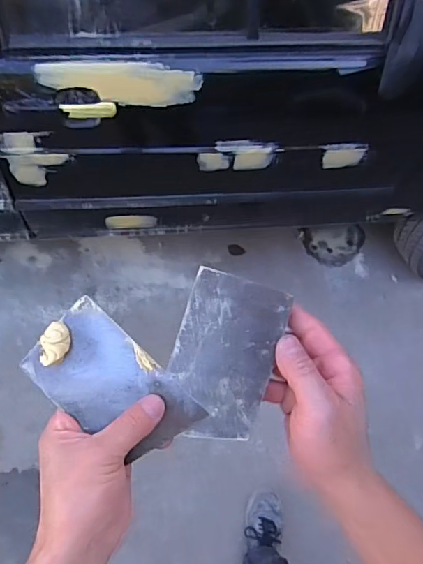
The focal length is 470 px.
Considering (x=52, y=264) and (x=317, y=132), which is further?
(x=52, y=264)

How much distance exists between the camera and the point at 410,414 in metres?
1.521

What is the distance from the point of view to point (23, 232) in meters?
1.358

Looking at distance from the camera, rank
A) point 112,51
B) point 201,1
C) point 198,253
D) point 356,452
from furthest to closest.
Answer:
point 198,253 → point 201,1 → point 112,51 → point 356,452

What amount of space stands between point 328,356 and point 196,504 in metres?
1.178

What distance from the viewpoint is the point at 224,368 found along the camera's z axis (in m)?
0.335

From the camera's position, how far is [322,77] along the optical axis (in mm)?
1157

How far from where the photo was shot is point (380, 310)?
1.789m

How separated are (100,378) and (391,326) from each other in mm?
1606

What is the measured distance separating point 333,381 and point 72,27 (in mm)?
934

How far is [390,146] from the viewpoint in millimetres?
1231

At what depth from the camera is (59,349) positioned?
32.8 centimetres

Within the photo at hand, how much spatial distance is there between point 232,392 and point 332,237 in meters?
1.656

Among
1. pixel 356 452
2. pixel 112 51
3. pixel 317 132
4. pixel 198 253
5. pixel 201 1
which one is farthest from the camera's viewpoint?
pixel 198 253

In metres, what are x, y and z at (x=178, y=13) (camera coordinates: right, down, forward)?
(-0.111, -0.868, 1.612)

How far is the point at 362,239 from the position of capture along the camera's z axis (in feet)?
6.252

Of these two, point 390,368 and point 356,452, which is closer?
point 356,452

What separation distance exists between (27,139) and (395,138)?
87.6 cm

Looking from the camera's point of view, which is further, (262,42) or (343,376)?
(262,42)

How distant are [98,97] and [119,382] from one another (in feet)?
2.805

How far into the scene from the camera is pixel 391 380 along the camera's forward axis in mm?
1576

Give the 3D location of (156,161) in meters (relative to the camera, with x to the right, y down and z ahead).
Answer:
(-0.136, -0.293, 1.181)

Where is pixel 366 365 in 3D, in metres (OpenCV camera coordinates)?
(0.535, 0.291, 1.639)
